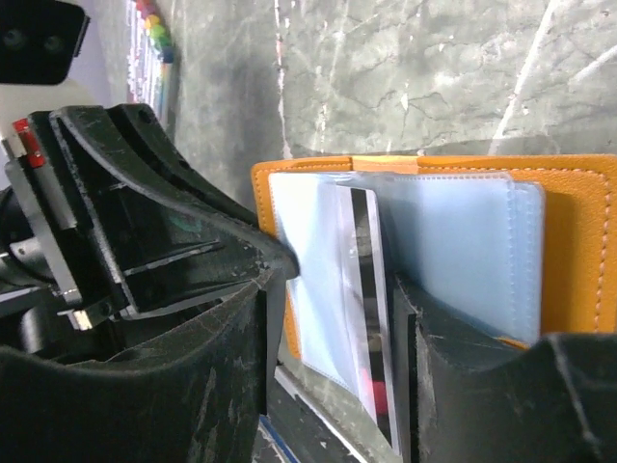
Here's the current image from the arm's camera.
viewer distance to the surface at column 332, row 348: 180 mm.
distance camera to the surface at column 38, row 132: 187 mm.
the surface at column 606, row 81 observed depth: 82 mm.
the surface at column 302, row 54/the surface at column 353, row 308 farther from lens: The surface at column 302, row 54.
